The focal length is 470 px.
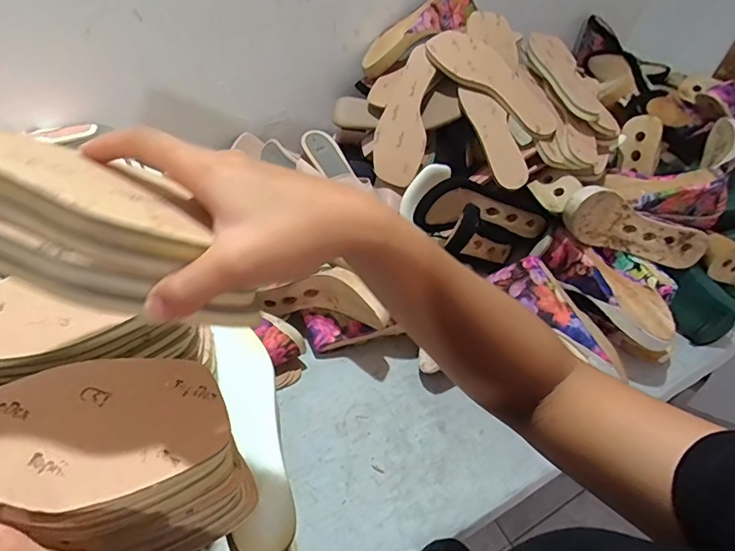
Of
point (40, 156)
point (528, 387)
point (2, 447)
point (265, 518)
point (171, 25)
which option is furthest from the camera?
point (171, 25)

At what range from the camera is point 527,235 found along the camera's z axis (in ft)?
2.479

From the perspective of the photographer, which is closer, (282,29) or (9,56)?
(9,56)

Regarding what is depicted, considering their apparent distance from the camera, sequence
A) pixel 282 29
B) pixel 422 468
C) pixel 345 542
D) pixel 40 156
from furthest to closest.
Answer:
pixel 282 29
pixel 422 468
pixel 345 542
pixel 40 156

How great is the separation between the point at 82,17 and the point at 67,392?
0.563 meters

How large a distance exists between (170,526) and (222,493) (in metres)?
0.035

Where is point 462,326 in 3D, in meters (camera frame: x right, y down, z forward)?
(0.056, 0.030, 0.276)

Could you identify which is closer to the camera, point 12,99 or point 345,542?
point 345,542

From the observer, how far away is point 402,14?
82.7cm

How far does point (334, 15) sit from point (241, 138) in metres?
0.258

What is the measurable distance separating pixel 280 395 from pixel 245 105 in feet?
1.621

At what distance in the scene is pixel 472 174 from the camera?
78.4 cm

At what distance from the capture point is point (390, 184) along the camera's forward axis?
76.5cm

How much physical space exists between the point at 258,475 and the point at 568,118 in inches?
26.29

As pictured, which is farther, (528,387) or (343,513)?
(343,513)

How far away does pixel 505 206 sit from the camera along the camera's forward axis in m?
0.720

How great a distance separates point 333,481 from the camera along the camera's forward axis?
0.565 meters

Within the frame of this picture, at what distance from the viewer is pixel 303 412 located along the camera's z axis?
61.6 cm

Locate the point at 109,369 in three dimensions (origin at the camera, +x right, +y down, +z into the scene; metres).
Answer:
(-0.151, 0.055, 0.273)

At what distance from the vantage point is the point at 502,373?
30.0cm

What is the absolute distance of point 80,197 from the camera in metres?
0.196

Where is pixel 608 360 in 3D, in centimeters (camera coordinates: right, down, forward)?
(32.1, 11.4, 62.2)

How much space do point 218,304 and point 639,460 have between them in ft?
0.784
